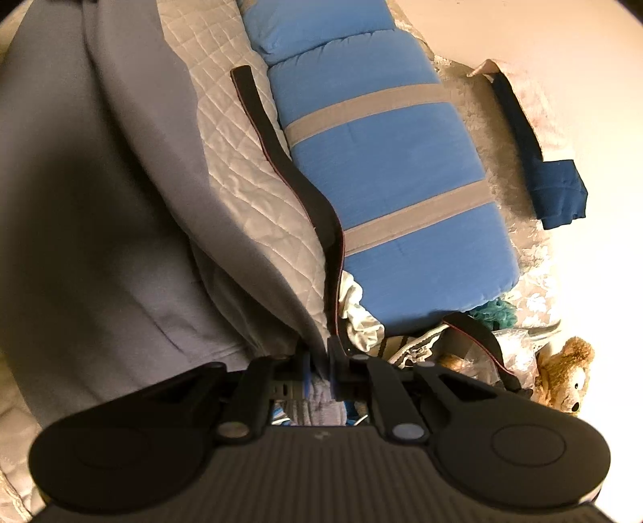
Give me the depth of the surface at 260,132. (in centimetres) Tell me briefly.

Roughly 44.1 cm.

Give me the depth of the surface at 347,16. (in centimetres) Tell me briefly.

Roughly 46.5 cm.

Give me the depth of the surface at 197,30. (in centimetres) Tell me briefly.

Roughly 34.5 cm.

